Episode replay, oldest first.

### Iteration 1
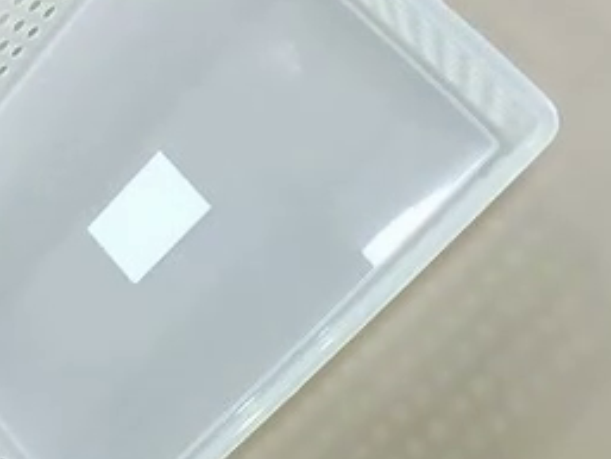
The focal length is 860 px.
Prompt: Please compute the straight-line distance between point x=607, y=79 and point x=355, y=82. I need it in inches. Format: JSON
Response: {"answer_in": 4.1}


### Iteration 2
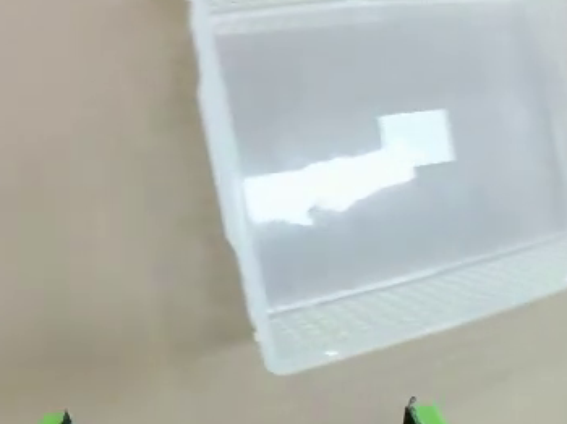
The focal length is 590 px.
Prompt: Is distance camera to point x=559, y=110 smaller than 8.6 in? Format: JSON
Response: {"answer": false}

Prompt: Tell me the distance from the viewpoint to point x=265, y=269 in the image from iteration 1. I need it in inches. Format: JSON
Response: {"answer_in": 14.3}

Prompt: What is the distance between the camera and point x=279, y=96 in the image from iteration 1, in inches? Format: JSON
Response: {"answer_in": 14.3}


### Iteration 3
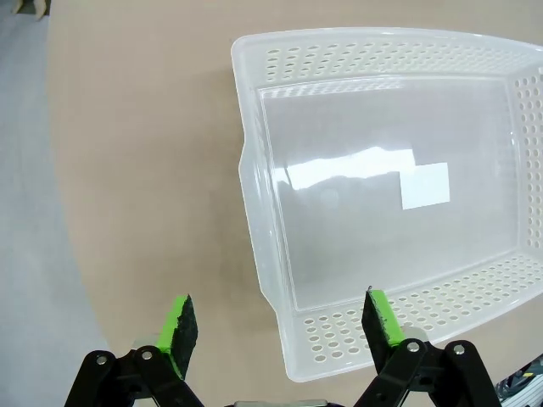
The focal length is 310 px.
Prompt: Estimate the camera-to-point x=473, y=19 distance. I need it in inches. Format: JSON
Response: {"answer_in": 8.5}


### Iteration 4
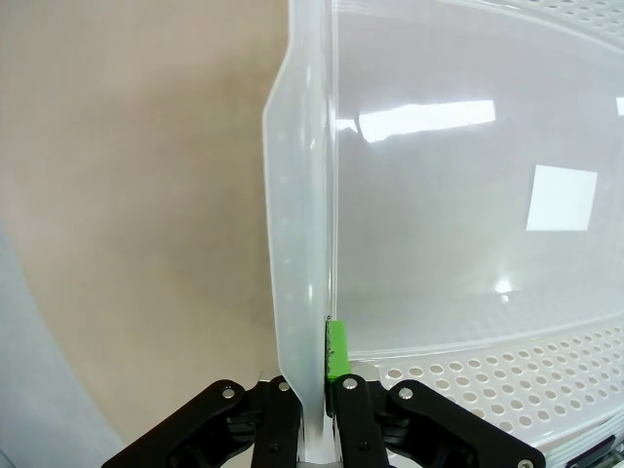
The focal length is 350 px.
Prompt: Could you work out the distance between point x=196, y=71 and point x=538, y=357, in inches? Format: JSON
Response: {"answer_in": 9.9}


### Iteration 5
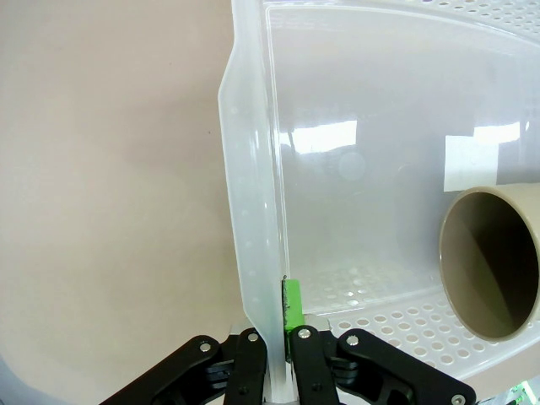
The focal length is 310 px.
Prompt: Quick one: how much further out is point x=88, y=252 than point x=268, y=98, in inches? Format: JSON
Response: {"answer_in": 1.7}


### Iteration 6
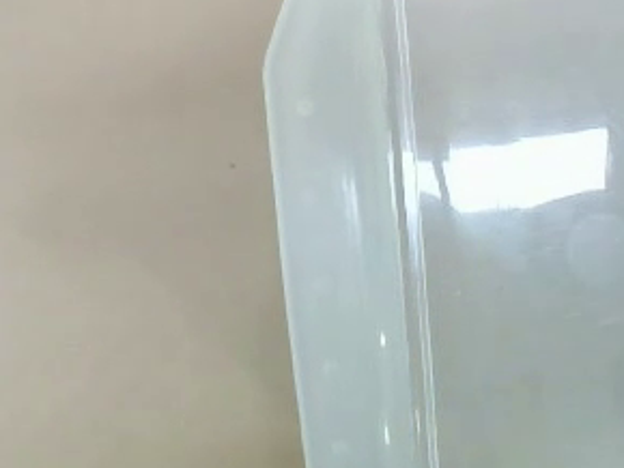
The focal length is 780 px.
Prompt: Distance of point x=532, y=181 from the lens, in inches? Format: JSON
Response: {"answer_in": 7.1}

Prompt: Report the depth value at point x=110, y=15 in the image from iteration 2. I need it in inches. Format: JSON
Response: {"answer_in": 12.8}

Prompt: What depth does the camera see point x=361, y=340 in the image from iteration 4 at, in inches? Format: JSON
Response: {"answer_in": 7.9}

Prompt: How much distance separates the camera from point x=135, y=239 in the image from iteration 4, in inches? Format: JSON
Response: {"answer_in": 6.4}

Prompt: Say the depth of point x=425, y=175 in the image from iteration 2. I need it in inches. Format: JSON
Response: {"answer_in": 15.0}

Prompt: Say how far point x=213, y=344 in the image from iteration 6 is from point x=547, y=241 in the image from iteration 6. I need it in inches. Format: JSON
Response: {"answer_in": 3.5}

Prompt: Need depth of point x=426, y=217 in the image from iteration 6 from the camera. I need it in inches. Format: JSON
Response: {"answer_in": 7.3}

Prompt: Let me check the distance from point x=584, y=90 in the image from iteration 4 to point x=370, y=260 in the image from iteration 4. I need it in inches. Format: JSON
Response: {"answer_in": 6.4}

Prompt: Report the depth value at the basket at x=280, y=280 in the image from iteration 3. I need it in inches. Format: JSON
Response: {"answer_in": 6.9}

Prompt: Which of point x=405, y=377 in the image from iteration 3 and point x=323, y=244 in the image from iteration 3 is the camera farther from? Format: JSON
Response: {"answer": "point x=323, y=244 in the image from iteration 3"}

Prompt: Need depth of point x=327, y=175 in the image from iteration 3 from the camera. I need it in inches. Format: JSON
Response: {"answer_in": 9.2}

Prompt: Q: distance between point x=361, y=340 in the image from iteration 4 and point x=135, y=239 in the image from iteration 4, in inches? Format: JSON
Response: {"answer_in": 5.4}

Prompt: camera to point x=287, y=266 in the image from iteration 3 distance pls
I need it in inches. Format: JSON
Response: {"answer_in": 9.6}

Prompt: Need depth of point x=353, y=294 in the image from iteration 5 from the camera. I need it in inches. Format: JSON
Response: {"answer_in": 8.2}

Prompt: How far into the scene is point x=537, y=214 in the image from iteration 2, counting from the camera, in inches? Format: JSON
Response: {"answer_in": 16.1}

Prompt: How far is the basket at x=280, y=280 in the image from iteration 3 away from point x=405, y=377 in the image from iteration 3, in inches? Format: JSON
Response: {"answer_in": 4.1}

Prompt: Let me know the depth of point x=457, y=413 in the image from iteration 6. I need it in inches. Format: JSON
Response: {"answer_in": 7.5}

